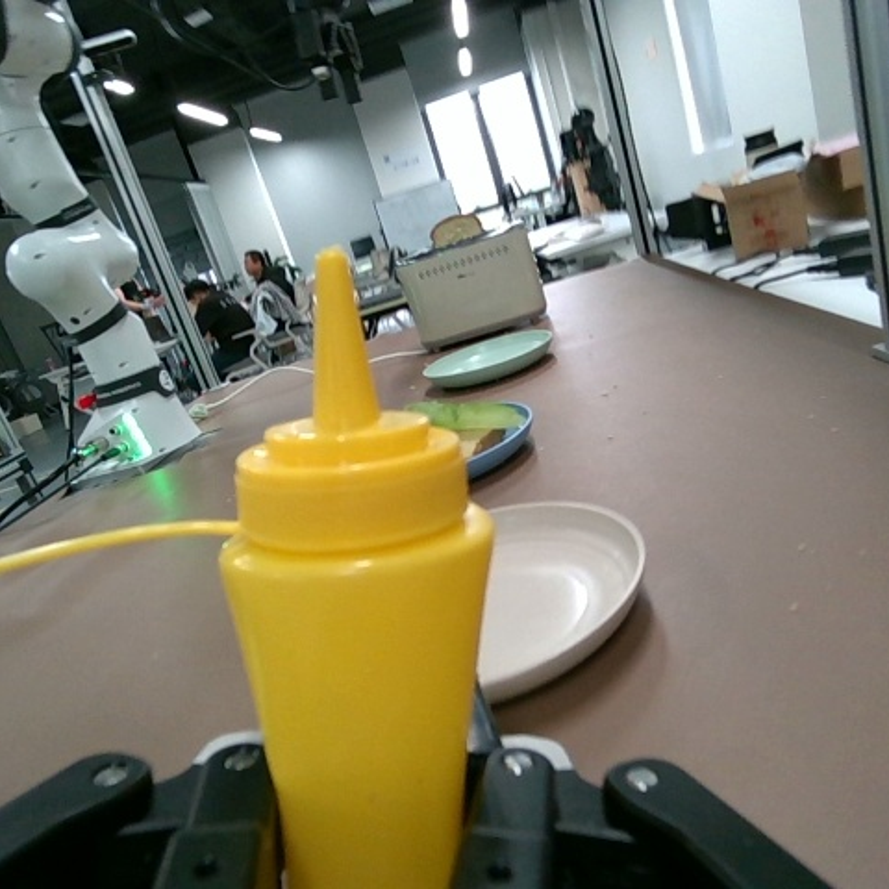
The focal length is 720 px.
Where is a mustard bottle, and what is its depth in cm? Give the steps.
Position in the image: (354, 565)
Edge pixels: (221, 558), (484, 586)
Size in the image = √((484 - 221)² + (586 - 558)²) = 264 px
Actual size ≈ 3.9 cm
Depth = focal length · actual size / size in the image = 720 · 3.9 / 264 = 10.6 cm
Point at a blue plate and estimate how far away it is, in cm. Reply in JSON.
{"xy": [486, 462], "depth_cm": 65.0}
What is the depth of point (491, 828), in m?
0.095
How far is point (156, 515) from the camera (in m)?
0.881
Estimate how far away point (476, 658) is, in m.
0.113
